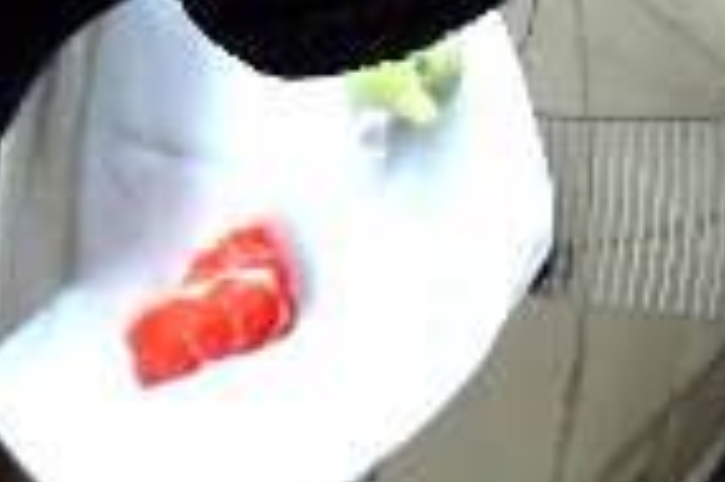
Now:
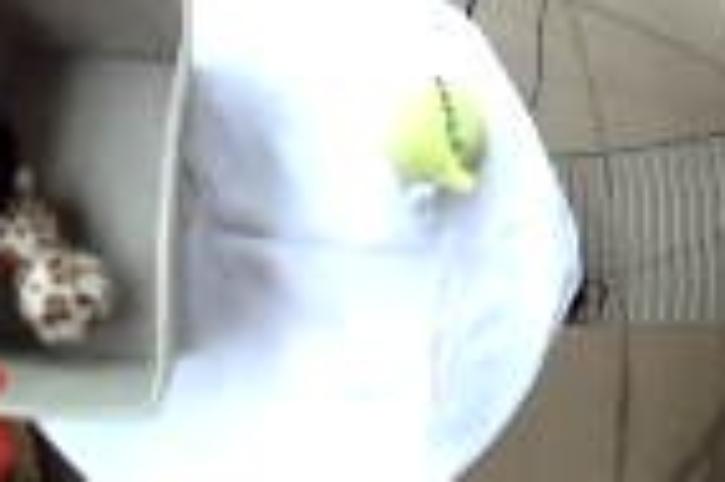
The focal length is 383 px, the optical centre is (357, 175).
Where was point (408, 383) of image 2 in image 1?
[340, 344]
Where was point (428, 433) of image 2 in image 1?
[360, 404]
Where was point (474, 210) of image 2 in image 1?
[440, 155]
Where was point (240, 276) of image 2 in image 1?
[146, 197]
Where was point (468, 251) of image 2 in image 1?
[429, 197]
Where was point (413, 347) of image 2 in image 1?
[350, 303]
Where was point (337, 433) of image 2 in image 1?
[252, 396]
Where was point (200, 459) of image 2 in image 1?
[94, 411]
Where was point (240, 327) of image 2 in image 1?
[143, 256]
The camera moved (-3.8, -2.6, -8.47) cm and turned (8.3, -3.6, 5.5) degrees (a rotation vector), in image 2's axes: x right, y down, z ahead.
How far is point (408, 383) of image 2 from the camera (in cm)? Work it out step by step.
Match in image 1: (340, 344)
Lens distortion: too large to triangulate
Estimated depth ≈ 44.7 cm
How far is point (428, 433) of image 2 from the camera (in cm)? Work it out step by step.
Match in image 1: (360, 404)
Lens distortion: too large to triangulate
Estimated depth ≈ 43.9 cm
